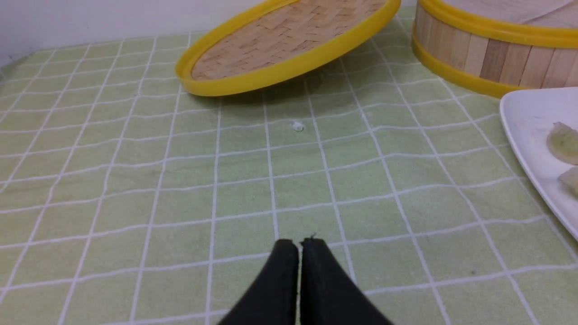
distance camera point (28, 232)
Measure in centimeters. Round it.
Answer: About 32 cm
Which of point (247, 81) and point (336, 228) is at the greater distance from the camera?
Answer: Point (247, 81)
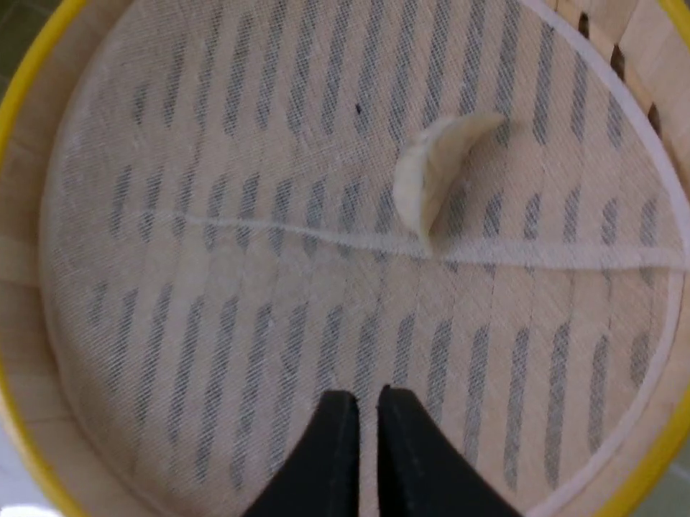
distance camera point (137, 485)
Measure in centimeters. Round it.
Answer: About 22 cm
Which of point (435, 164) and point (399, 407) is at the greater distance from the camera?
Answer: Point (435, 164)
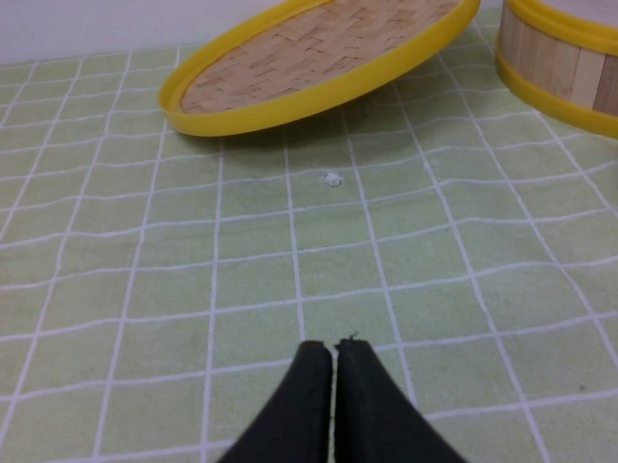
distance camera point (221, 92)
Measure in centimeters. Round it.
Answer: About 49 cm
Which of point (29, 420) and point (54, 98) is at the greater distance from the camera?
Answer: Point (54, 98)
